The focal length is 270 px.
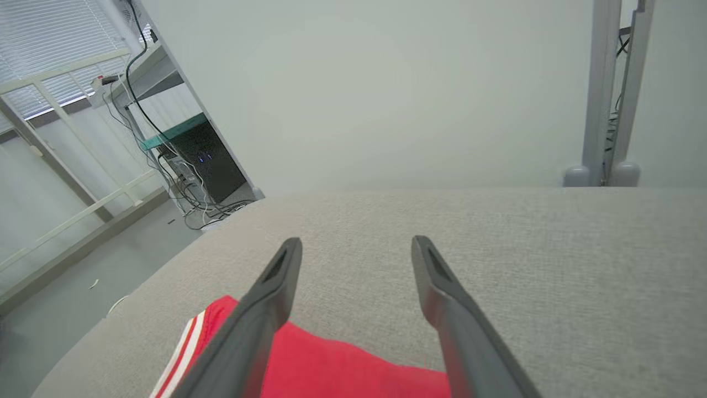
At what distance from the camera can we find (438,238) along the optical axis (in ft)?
0.956
